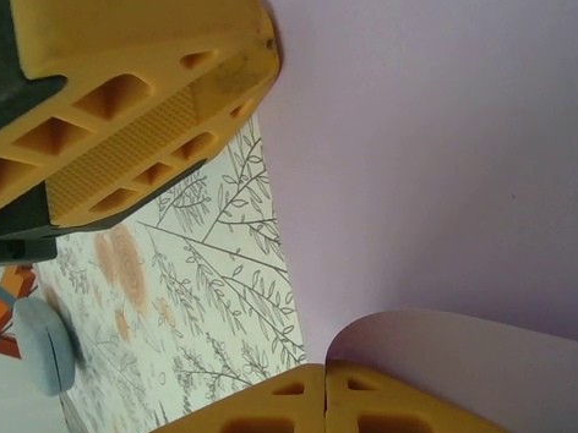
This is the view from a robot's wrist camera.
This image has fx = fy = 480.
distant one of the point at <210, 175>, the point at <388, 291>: the point at <210, 175>
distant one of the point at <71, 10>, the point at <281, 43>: the point at <281, 43>
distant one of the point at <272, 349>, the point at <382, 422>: the point at <272, 349>
